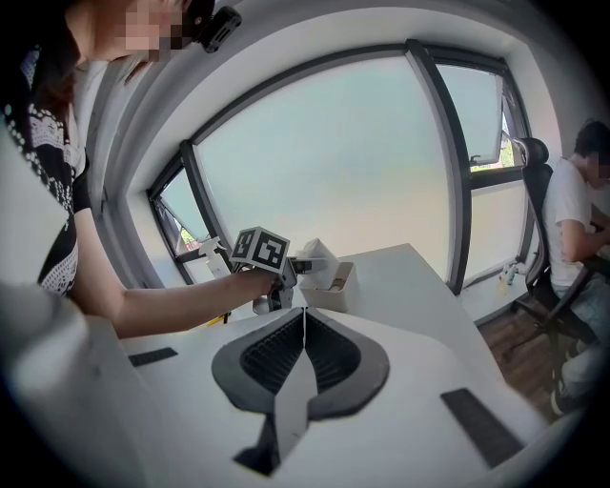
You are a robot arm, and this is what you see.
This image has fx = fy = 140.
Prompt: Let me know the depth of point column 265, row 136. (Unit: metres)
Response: 0.735 m

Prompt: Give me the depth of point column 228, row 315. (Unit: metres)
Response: 0.409 m

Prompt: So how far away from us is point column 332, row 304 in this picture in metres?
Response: 0.320 m

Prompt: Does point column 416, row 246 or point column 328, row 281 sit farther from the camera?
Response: point column 416, row 246

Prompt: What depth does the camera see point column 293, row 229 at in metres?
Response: 0.918 m

